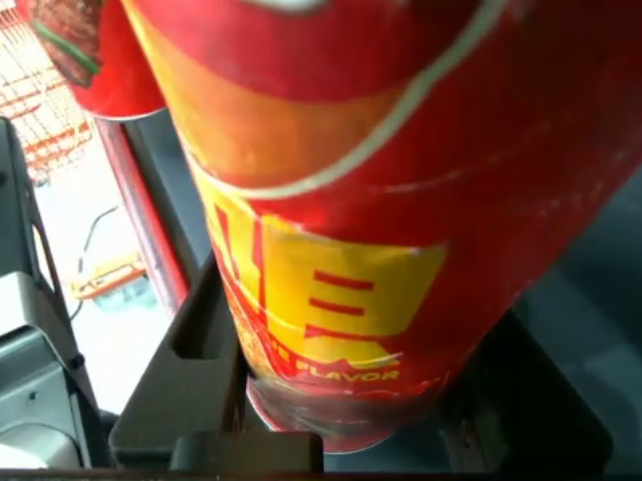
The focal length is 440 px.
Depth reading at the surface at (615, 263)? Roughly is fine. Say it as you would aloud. One hundred ninety-eight millimetres.
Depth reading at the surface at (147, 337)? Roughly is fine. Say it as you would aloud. One thousand one hundred thirteen millimetres.
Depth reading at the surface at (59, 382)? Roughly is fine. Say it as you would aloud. Three hundred fifteen millimetres.
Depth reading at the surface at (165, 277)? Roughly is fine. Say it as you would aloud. Two hundred two millimetres.
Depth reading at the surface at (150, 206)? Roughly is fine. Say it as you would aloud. Two hundred twenty millimetres.
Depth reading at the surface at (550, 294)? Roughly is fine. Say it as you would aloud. One hundred ninety-three millimetres.
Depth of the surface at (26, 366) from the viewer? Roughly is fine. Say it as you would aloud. Three hundred seventeen millimetres.
